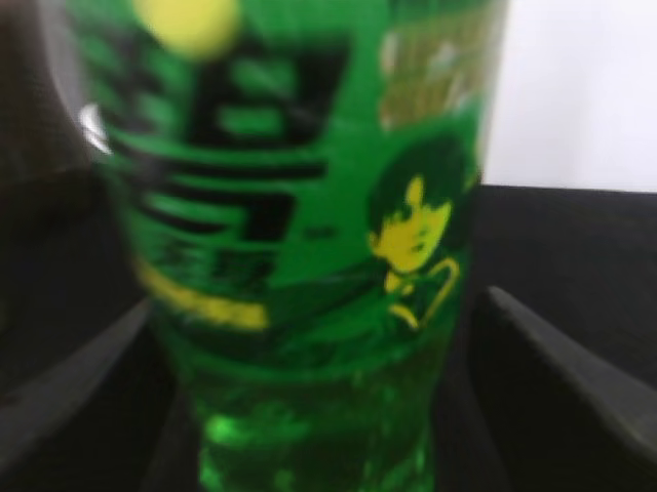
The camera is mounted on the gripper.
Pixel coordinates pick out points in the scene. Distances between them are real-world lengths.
The segment joining the spot at pixel x=460, y=476 and the spot at pixel x=482, y=454 has a length of 1.0 centimeters.
Measured from the camera, the spot at pixel x=482, y=454 is 14.3 centimeters away.
The spot at pixel x=460, y=476 is at a depth of 13.9 centimeters.
